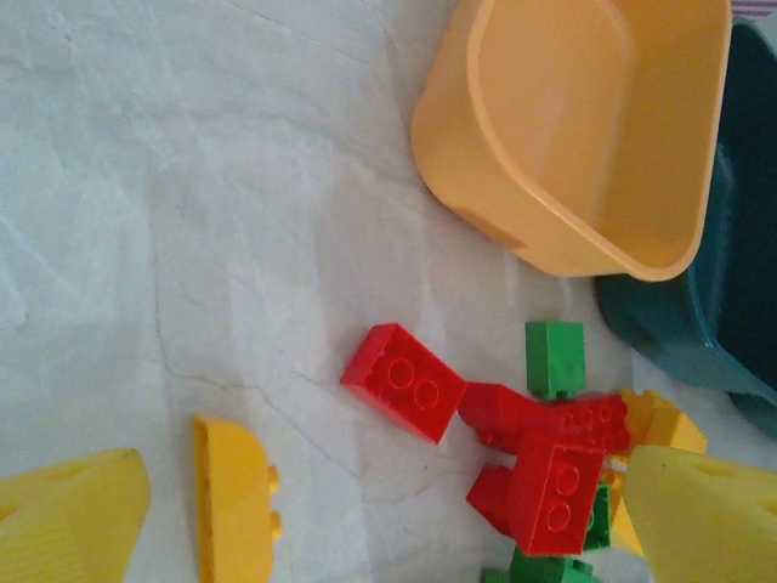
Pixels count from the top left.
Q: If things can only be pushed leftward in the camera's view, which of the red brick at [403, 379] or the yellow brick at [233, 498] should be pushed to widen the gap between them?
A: The yellow brick.
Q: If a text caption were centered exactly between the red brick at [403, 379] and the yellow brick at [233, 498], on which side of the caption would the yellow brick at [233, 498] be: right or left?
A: Left.
